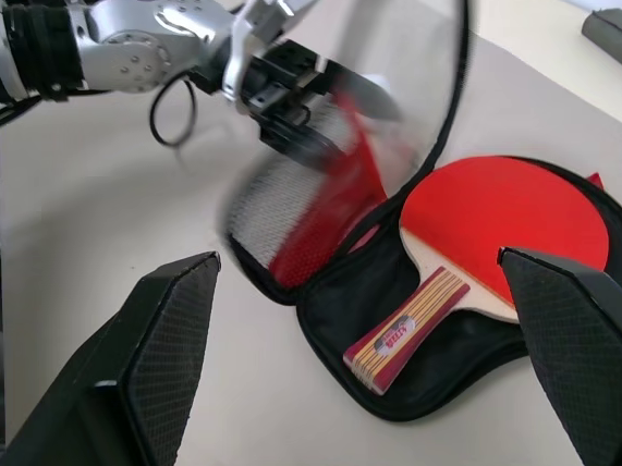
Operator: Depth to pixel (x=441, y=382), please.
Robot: Maybe 256 millimetres.
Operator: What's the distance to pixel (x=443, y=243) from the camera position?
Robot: 312 millimetres.
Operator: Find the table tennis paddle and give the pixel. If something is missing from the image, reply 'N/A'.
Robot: (x=494, y=238)
